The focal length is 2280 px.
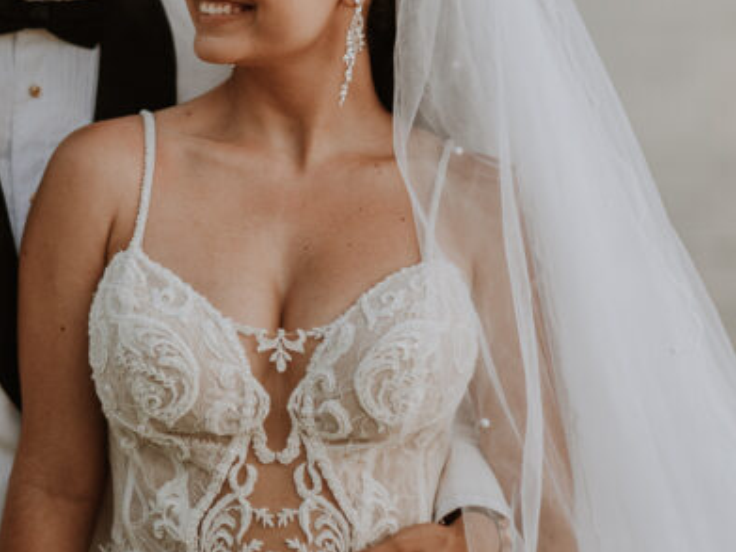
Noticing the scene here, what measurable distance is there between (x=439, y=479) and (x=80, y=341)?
0.46 m

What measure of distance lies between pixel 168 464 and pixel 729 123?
2428 cm

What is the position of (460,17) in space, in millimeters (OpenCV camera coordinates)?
(113, -317, 2795)

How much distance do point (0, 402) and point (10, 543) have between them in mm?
185

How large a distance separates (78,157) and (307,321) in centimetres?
34

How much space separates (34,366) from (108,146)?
10.8 inches

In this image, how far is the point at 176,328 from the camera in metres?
2.57

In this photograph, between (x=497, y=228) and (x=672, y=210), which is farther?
(x=672, y=210)

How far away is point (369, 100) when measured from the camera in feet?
9.29

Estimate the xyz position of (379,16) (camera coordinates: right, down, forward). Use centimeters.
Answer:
(1, -32, 283)

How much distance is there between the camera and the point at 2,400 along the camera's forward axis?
2788 millimetres

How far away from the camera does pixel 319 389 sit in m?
2.58

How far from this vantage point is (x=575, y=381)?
278 centimetres

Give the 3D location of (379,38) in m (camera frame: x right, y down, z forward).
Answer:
(0.01, -0.30, 2.84)

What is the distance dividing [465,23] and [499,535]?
2.04 ft

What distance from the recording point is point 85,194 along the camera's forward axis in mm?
2665

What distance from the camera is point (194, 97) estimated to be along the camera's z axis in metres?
2.96

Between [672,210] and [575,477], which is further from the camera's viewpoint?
[672,210]

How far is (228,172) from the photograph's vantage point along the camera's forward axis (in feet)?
8.94

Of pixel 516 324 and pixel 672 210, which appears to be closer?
pixel 516 324

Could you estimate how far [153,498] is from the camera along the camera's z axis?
2.68 m
